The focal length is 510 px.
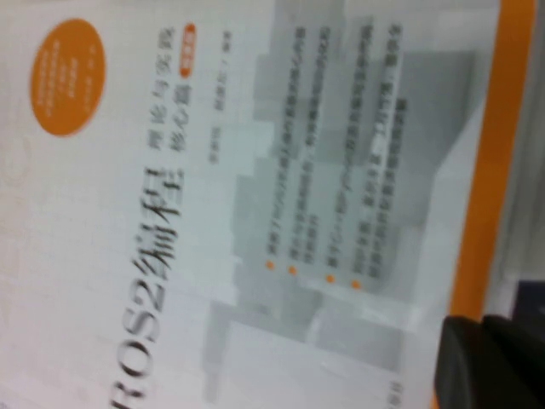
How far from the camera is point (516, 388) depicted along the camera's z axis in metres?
0.086

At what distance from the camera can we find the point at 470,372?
0.092 metres

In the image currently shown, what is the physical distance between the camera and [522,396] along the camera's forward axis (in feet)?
0.274
